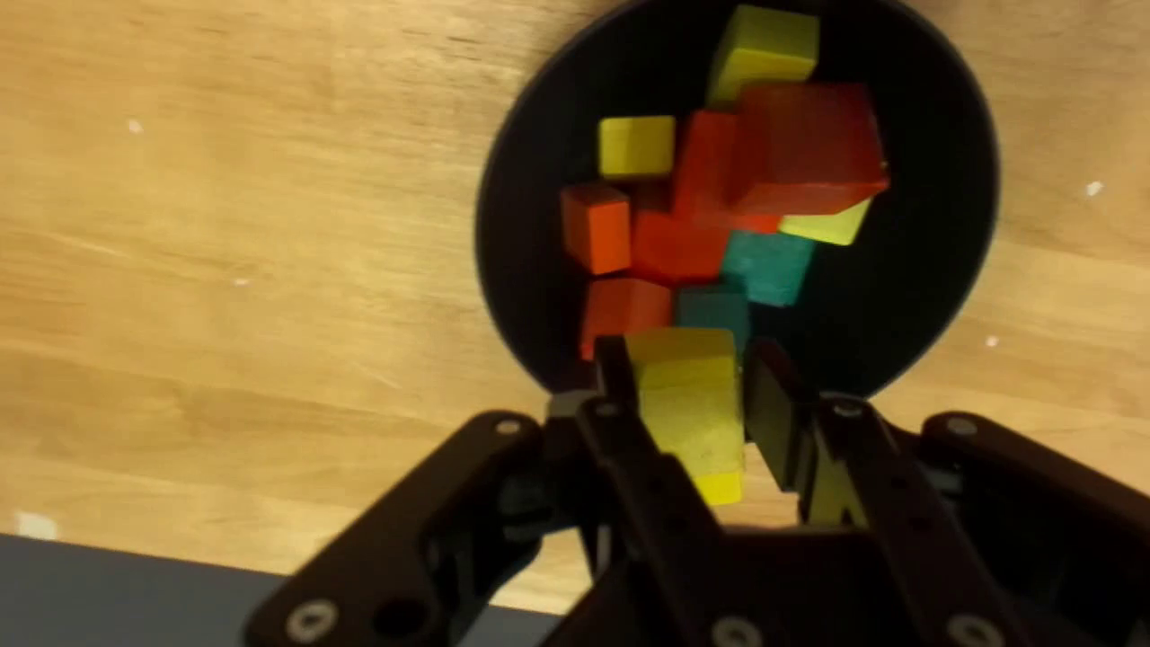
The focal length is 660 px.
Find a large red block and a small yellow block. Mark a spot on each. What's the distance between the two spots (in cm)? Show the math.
Large red block: pixel (805, 143), depth ~ 20.5 cm
Small yellow block: pixel (635, 146), depth ~ 23.6 cm
Gap in the image plane ~ 5.1 cm
Depth gap = 23.6 - 20.5 = 3.1 cm
Straight-line distance = sqrt(gap in the image plane**2 + depth gap**2) = sqrt(5.1**2 + 3.1**2) = 6.0 cm
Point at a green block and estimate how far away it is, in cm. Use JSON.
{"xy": [769, 266], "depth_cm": 25.8}
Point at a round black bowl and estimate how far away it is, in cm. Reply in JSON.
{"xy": [933, 233], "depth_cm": 23.5}
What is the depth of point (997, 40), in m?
0.243
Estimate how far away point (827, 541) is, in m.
0.094
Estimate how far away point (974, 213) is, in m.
0.219
